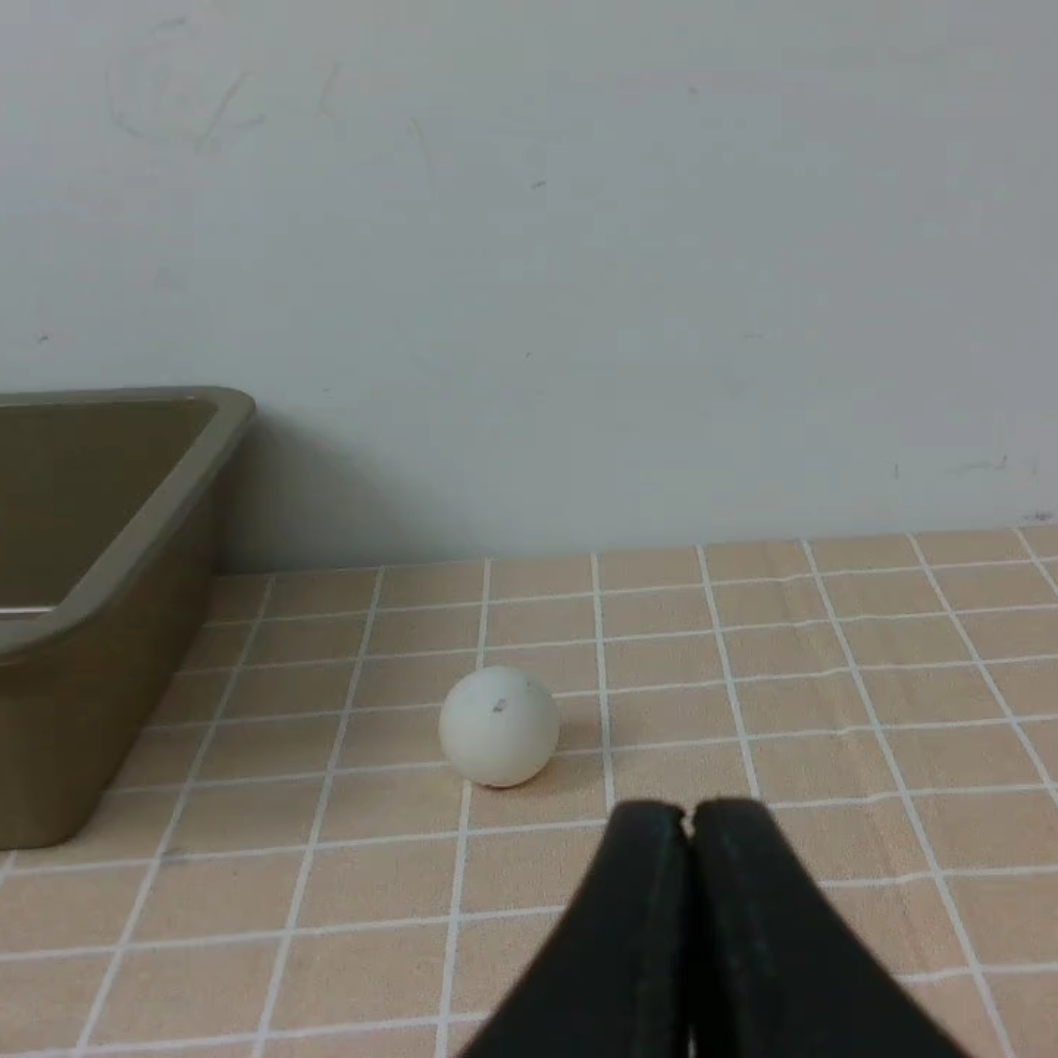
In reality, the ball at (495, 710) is 4 cm wide.
